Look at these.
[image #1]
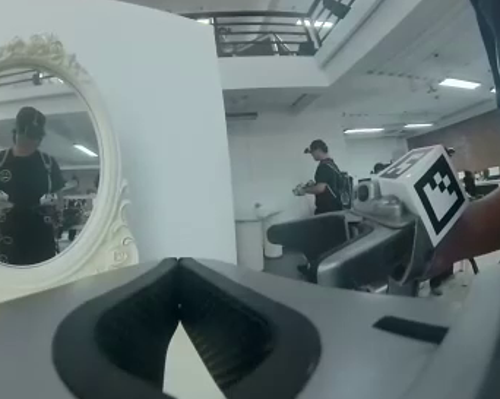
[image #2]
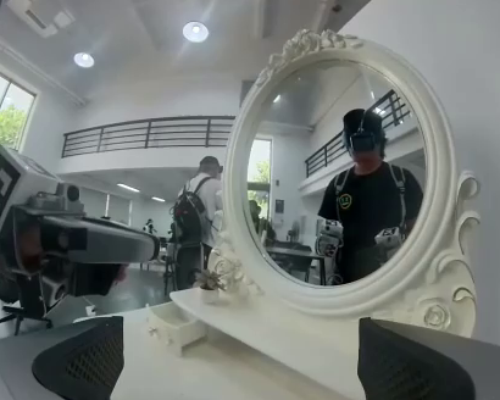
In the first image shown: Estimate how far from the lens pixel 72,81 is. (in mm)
Roughly 444 millimetres.
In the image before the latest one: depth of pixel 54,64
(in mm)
Roughly 380 millimetres.
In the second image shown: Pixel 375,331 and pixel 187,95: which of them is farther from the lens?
Pixel 187,95.
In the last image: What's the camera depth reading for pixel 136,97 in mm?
Roughly 3676 millimetres.
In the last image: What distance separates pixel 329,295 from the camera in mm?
Roughly 310 millimetres.
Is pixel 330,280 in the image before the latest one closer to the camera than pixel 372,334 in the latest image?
No.
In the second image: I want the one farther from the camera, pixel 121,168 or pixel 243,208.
Pixel 121,168.
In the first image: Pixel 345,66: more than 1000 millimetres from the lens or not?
Yes.
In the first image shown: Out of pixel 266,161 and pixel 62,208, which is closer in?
Pixel 62,208.
